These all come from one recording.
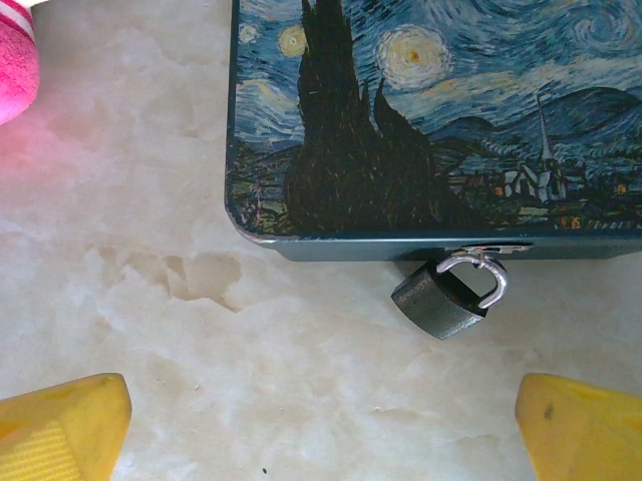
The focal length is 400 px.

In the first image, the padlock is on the right.
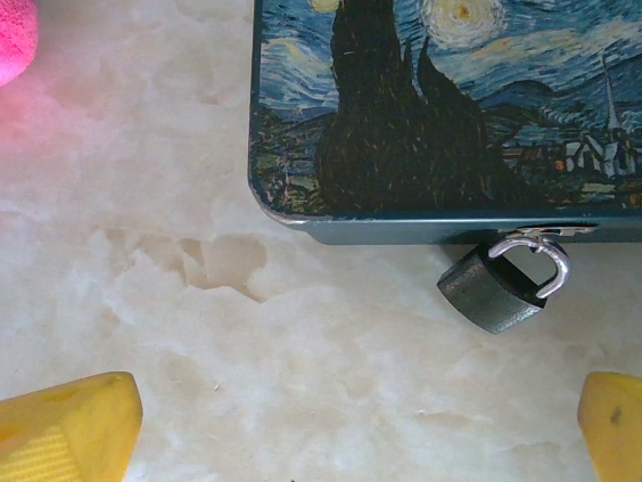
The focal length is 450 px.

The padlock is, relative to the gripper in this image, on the right.
